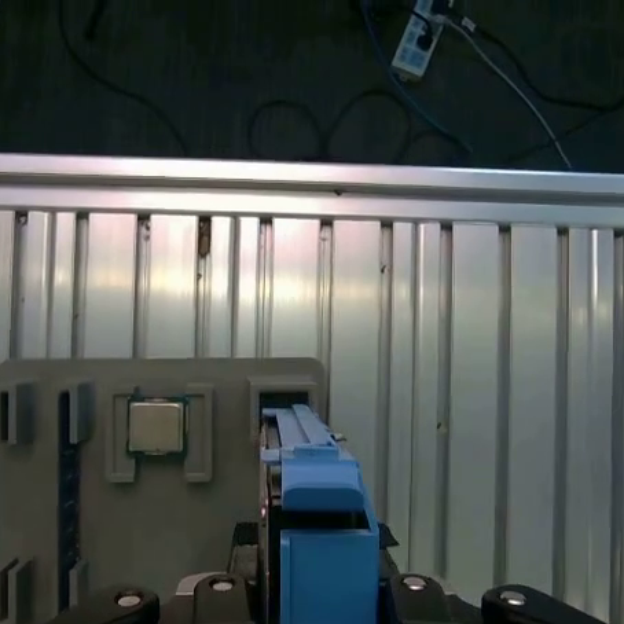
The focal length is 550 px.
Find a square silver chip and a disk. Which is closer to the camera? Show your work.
Square silver chip: pixel (154, 428), depth ≈ 33.1 cm
Disk: pixel (319, 522), depth ≈ 12.0 cm
Comparison: 12.0 < 33.1
Answer: disk
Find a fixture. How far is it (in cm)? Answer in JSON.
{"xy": [43, 551], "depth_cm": 33.9}
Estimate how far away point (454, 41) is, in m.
1.224
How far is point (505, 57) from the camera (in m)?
1.230
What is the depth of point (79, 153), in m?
1.196
